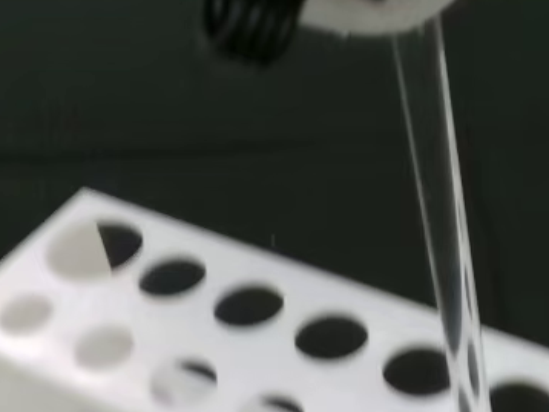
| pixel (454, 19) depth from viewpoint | 57.5 centimetres |
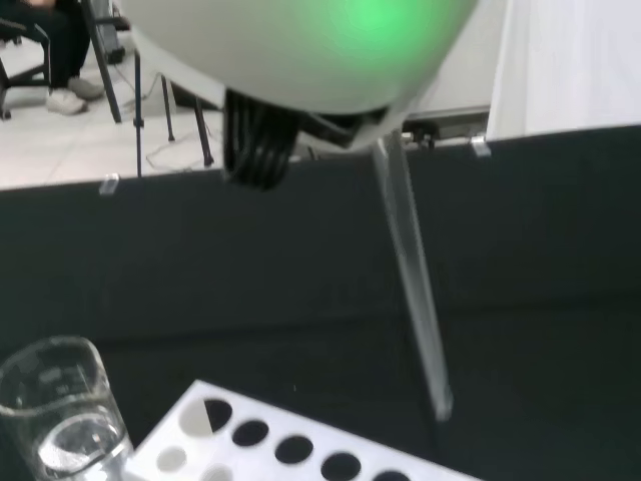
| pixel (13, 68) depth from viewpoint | 369.5 centimetres |
